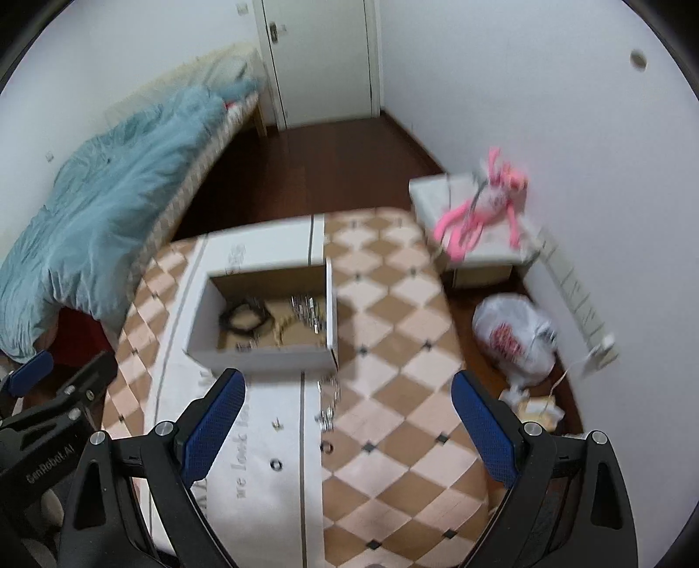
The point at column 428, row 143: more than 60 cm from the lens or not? Yes.
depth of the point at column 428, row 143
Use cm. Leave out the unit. 136.3
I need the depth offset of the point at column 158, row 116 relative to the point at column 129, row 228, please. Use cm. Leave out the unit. 72.1
